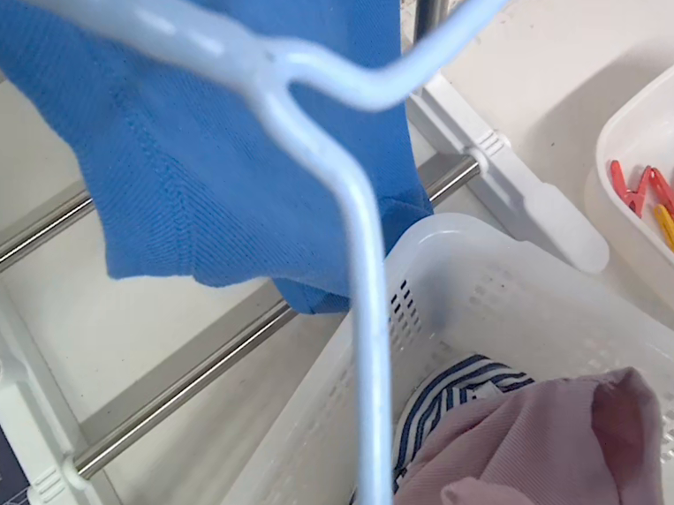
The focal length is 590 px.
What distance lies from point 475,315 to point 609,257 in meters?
0.103

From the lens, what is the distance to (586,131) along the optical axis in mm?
486

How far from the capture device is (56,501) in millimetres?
376

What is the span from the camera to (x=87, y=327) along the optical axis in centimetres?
45.6

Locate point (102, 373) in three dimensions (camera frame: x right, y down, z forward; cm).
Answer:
(-16.9, 8.2, 44.4)

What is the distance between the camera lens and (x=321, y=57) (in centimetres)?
6.3

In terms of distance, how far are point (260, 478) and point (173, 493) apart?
0.131 meters

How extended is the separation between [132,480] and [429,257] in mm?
250

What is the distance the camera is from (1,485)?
415 millimetres

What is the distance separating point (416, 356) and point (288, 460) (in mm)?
129

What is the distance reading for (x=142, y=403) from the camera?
435 millimetres

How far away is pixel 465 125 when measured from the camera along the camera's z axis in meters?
0.443

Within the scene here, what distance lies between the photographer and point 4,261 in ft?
1.485

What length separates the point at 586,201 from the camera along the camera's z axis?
1.476 ft

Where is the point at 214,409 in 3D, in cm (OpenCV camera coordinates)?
(-8.6, 10.4, 42.9)

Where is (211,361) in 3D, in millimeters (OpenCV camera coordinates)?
(-83, 69, 405)
